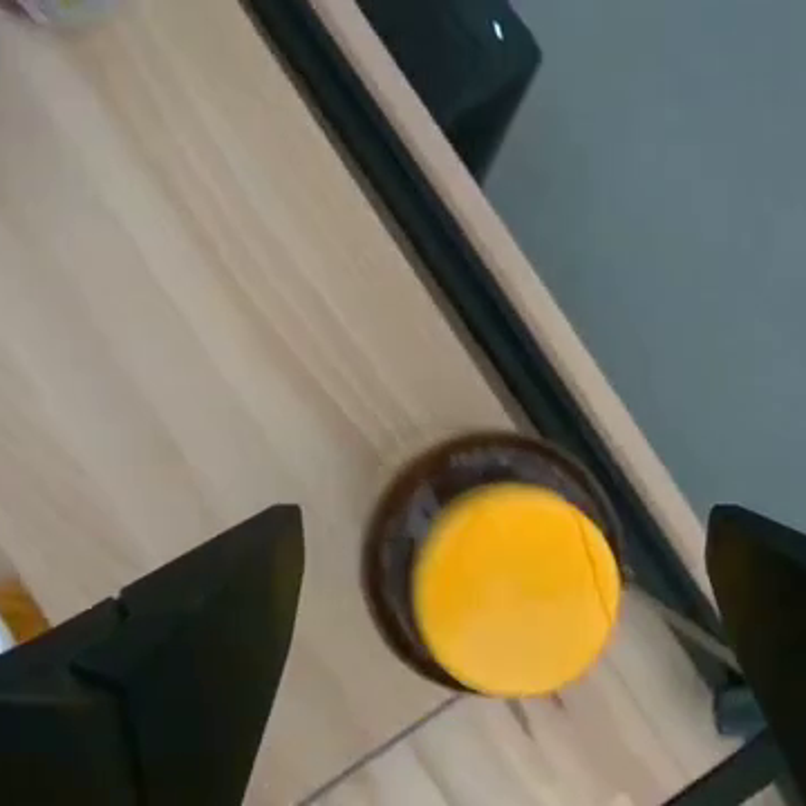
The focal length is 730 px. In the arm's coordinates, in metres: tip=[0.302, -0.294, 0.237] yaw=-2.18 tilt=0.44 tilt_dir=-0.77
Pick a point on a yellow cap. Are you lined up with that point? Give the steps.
Yellow cap: pixel (518, 572)
Where the gripper would land: (473, 507)
Error right in the picture: about 0.010 m
Error up in the picture: about -0.015 m
Picture right, in the arm's axes = (cos(yaw), sin(yaw)) = (cos(-2.18), sin(-2.18)) = (-0.572, -0.820)
Picture up, in the arm's axes = (-sin(yaw), cos(yaw)) = (0.820, -0.572)
Move = error right * picture right + error up * picture up = 0.010 * (-0.572, -0.820) + (-0.015) * (0.820, -0.572) = (-0.018, 0.000) m
New position = tip + move = (0.302, -0.294) + (-0.018, 0.000) = (0.284, -0.294) m
Distance to move = sqrt((-0.018)^2 + 0.000^2) = 0.018 m
Lined up (within 0.02 m)? 0.018 < 0.02, so yes
